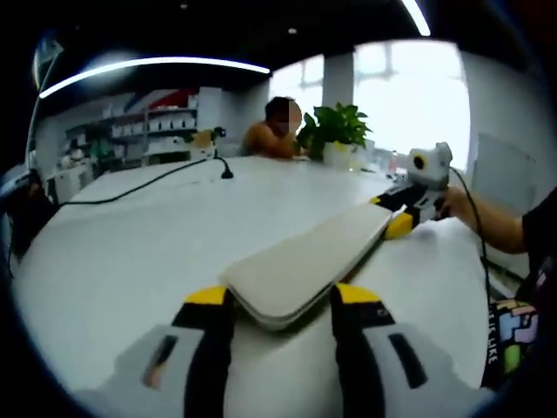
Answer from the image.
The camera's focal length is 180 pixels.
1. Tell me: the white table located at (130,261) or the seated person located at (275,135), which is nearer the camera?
white table
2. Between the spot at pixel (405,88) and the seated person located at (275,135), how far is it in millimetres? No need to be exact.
2029
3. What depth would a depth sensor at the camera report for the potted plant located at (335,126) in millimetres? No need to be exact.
859
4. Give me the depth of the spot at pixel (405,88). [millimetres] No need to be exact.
1610
